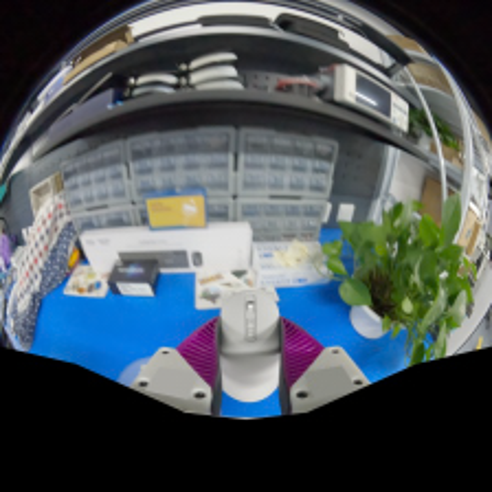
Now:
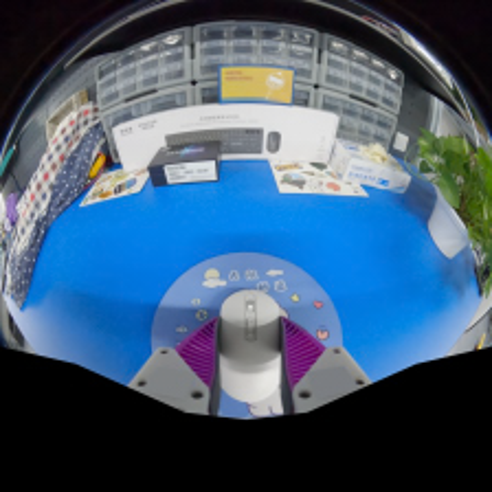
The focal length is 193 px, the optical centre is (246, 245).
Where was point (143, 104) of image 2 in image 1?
[100, 216]
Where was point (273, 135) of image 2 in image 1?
[195, 253]
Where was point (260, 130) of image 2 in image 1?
[184, 251]
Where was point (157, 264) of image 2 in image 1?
[115, 356]
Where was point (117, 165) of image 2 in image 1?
[88, 261]
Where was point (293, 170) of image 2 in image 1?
[213, 282]
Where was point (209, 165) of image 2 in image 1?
[146, 286]
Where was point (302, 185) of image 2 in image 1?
[215, 299]
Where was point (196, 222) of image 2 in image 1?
[137, 331]
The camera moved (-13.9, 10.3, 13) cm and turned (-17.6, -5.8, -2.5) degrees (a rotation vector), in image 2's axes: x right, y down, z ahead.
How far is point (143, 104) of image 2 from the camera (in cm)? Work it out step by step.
Same point in image 1: (100, 216)
Lens distortion: too large to triangulate
Estimated depth ≈ 32.3 cm
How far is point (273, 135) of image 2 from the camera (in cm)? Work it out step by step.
Same point in image 1: (195, 253)
Lens distortion: too large to triangulate
Estimated depth ≈ 36.6 cm
